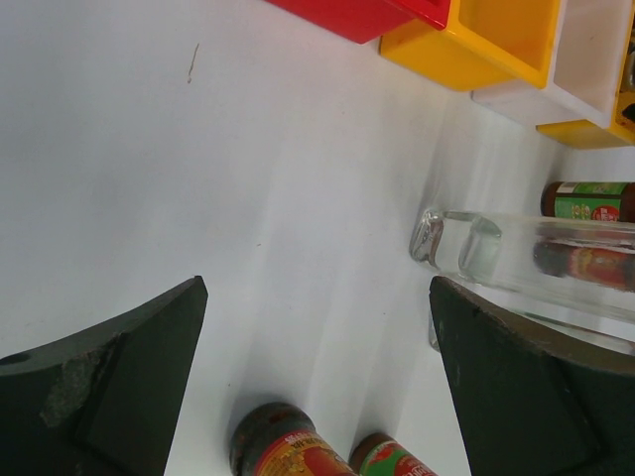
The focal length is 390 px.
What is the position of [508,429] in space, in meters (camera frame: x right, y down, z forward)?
(0.043, 0.043, 0.088)

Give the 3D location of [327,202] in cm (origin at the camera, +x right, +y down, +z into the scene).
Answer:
(0.5, -3.0, 30.2)

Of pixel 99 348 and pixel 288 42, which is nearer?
pixel 99 348

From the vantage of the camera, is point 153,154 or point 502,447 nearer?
point 502,447

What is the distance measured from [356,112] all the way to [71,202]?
0.207m

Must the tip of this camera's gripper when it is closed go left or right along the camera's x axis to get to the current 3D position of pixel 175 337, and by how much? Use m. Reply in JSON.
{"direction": "left", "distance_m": 0.044}

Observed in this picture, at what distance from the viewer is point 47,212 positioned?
207 millimetres

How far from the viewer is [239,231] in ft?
0.873

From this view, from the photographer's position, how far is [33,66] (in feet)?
0.643

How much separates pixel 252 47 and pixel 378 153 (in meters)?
0.128

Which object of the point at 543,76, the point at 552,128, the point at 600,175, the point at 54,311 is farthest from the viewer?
the point at 600,175

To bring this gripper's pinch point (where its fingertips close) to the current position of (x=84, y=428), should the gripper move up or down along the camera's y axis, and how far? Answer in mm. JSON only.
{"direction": "down", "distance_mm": 19}

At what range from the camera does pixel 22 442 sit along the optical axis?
0.062m

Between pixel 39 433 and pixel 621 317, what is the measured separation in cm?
29.7

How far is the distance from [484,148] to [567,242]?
0.536ft

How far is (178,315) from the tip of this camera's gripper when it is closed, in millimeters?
51

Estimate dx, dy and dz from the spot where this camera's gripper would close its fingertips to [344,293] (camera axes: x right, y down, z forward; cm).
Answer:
(2.2, 2.5, 17.3)

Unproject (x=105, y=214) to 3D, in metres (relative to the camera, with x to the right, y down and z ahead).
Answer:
(-0.124, -0.015, 0.222)

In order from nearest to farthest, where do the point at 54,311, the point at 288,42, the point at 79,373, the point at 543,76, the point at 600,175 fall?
1. the point at 79,373
2. the point at 54,311
3. the point at 288,42
4. the point at 543,76
5. the point at 600,175

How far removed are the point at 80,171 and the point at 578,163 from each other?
1.821 feet

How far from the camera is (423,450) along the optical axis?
0.405 meters

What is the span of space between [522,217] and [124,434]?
298mm

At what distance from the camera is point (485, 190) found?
40.5 centimetres

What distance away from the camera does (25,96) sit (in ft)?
0.642

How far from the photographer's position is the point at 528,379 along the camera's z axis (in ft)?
0.257

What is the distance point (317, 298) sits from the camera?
30.8cm

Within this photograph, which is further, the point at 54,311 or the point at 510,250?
the point at 510,250
